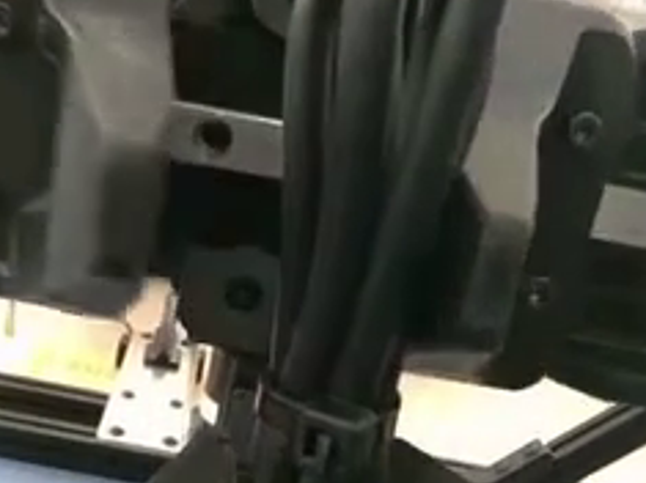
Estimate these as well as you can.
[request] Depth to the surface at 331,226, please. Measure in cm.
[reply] Around 9.3cm.
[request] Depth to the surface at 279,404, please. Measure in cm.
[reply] Around 9.1cm.
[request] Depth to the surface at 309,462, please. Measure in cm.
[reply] Around 8.9cm.
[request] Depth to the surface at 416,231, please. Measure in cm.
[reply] Around 9.3cm.
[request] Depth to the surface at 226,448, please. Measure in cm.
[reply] Around 9.7cm.
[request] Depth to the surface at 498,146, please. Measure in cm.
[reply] Around 10.5cm.
